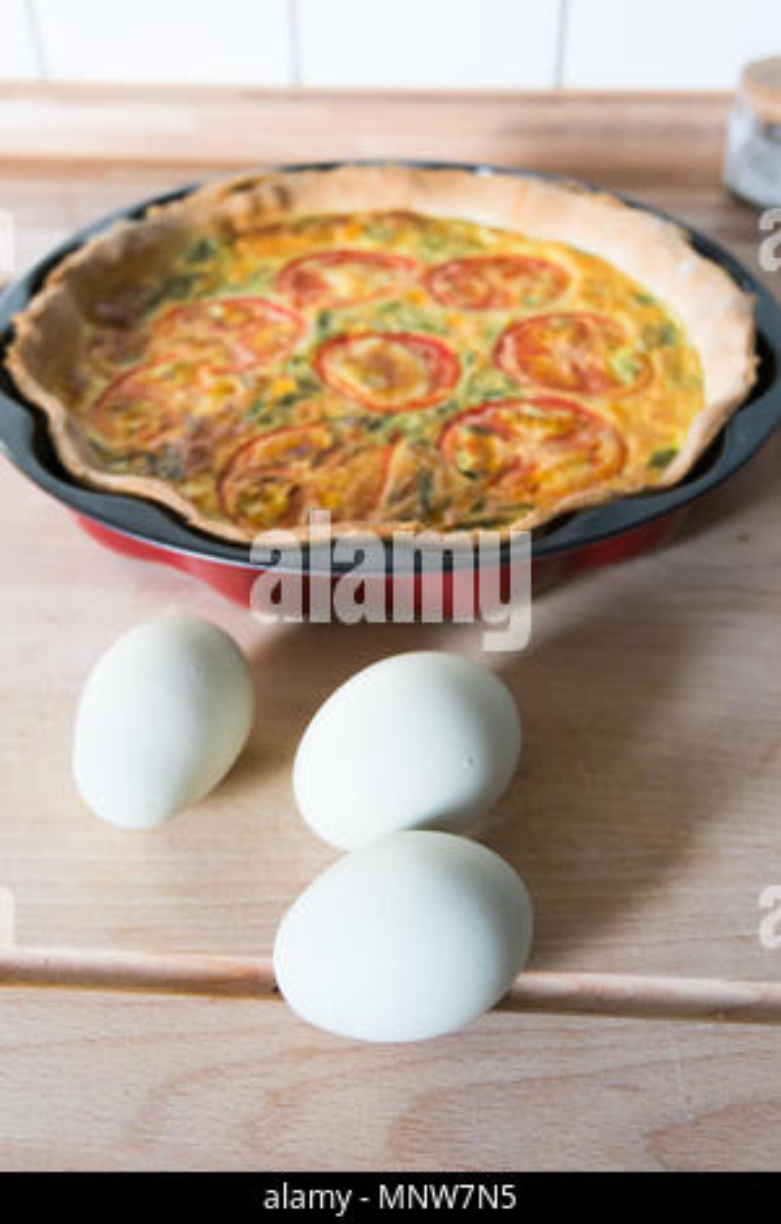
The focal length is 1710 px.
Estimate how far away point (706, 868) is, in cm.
42.9
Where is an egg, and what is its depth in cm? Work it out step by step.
Pixel: (404, 938)
Opposite edges: (277, 983), (527, 894)
Size in the image = √((527 - 277)² + (983 - 894)²) = 265 px
Physical size ≈ 5.9 cm
Distance from the camera = focal length × physical size / size in the image = 1710 × 5.9 / 265 = 38.1 cm
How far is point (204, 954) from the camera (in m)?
0.413
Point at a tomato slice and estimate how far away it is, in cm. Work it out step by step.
Pixel: (532, 449)
Opposite edges: (441, 446), (626, 451)
Size in the image = √((626 - 441)² + (451 - 446)²) = 185 px
Physical size ≈ 5.9 cm
Distance from the camera = focal length × physical size / size in the image = 1710 × 5.9 / 185 = 54.5 cm
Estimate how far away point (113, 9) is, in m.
0.727
